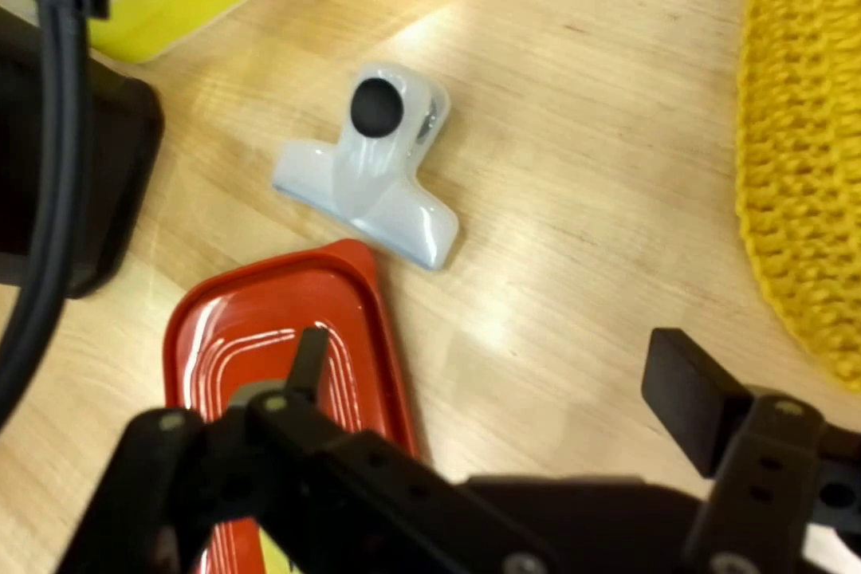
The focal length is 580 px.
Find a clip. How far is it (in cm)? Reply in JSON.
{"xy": [375, 179], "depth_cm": 23.6}
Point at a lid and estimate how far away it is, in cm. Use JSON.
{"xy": [273, 311], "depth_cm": 27.3}
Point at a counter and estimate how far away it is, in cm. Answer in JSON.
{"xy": [571, 222], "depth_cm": 23.4}
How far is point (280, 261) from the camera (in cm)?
27.3
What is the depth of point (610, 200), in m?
0.229
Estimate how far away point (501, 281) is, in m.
0.243
